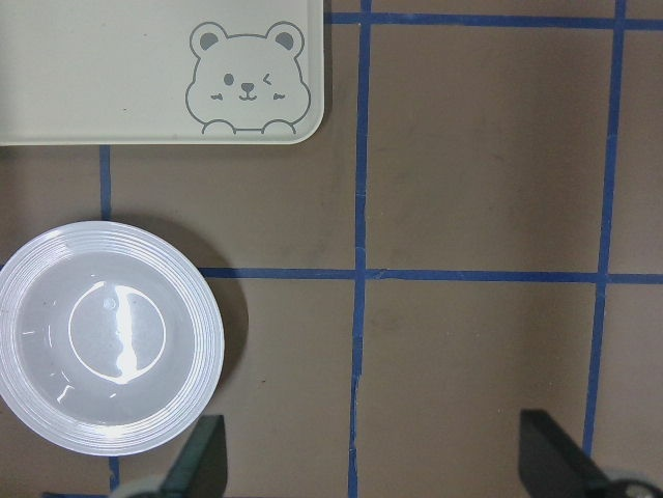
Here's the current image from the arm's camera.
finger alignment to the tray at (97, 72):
Left 0.231 metres; up 0.189 metres.
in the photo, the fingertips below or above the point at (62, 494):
Above.
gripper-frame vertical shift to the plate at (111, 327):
Down 0.053 metres.
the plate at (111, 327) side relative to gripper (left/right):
Left.
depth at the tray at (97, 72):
0.446 metres.
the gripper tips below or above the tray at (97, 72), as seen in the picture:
Below.
